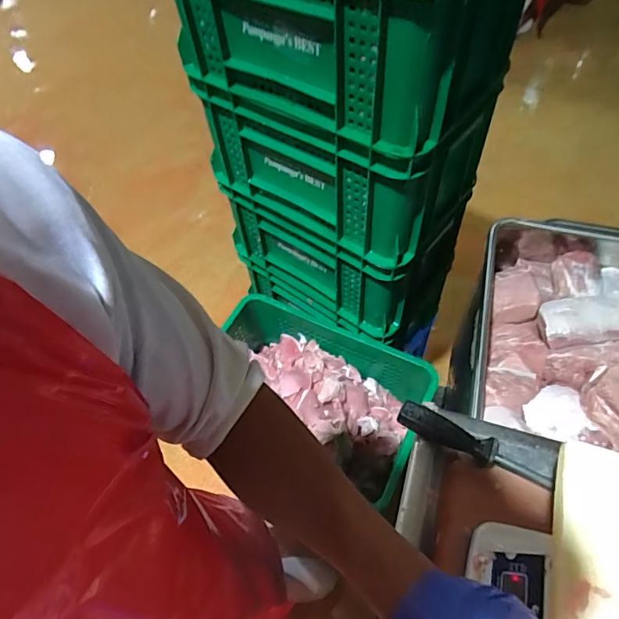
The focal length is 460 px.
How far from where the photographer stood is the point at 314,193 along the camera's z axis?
901 mm

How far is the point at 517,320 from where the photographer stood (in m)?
0.995

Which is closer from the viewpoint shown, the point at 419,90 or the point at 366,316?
the point at 419,90

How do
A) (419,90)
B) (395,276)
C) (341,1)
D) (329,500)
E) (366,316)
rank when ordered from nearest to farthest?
(329,500), (341,1), (419,90), (395,276), (366,316)

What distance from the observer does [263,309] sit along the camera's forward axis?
1.208m

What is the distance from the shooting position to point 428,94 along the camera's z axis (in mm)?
768

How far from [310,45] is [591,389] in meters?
0.726

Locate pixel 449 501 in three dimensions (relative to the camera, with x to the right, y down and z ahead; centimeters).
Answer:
(17.5, 24.1, 57.4)

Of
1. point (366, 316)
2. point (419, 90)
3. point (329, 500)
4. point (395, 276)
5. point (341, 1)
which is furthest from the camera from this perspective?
point (366, 316)

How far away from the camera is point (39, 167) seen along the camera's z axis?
8.42 inches

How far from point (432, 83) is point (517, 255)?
0.591 m

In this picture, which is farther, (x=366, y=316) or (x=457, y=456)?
(x=366, y=316)

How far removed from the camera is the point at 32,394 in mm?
168

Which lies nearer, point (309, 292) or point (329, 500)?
point (329, 500)

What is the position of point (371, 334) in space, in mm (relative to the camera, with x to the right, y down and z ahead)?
(152, 60, 1118)

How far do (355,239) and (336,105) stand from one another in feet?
0.919

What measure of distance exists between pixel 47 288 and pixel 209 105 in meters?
0.809

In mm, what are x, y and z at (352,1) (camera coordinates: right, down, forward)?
(53, -375, 555)

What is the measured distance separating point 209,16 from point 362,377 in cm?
84.3

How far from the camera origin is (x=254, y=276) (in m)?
1.323

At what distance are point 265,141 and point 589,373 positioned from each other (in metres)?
0.765

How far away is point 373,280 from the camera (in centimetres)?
96.2

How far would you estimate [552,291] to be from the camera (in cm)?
102.3
